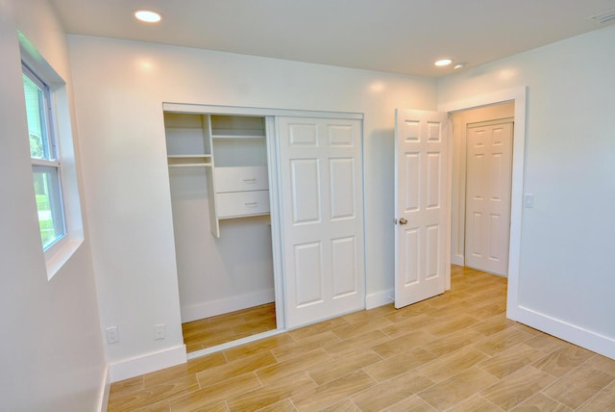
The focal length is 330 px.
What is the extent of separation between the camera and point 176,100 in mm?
2395

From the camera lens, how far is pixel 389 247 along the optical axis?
3498mm

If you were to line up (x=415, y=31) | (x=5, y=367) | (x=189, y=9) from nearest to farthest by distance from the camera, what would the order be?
(x=5, y=367), (x=189, y=9), (x=415, y=31)

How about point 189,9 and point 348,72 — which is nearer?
point 189,9

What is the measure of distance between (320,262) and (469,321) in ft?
4.88

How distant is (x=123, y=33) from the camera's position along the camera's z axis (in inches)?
83.3

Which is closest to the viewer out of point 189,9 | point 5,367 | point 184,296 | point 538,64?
point 5,367

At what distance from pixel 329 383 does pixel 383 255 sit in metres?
1.54

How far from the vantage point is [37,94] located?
5.65 feet

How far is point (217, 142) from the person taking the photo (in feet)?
10.6

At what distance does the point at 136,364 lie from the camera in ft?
7.88

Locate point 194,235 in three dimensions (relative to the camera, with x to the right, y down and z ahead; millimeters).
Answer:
(-1112, 289, 3221)

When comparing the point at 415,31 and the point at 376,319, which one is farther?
the point at 376,319

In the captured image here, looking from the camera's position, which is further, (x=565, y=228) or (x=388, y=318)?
(x=388, y=318)

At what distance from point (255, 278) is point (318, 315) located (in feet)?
2.77

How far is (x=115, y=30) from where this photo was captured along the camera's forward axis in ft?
6.78

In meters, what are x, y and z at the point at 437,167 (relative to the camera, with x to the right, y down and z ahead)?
(1.37, -0.41, 3.44)

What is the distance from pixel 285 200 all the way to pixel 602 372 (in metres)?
2.62

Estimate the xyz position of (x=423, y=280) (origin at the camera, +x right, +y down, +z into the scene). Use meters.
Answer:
(1.24, 0.80, 3.51)

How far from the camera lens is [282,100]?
2.77 meters

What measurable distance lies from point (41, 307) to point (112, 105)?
152cm

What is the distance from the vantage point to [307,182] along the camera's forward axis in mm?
2979

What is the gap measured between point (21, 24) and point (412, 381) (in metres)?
2.81
